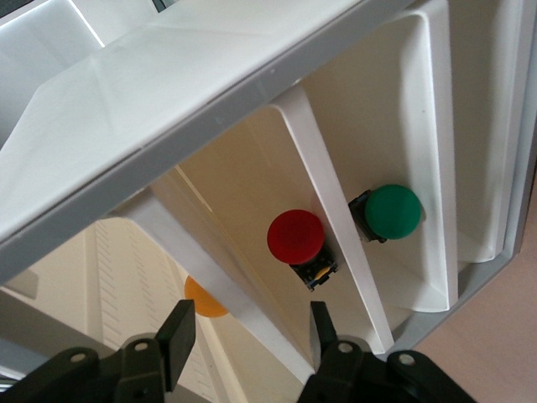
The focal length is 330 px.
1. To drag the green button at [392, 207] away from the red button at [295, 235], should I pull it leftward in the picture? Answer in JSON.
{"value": "no"}
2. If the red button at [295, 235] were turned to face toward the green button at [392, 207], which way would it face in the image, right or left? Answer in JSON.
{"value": "right"}
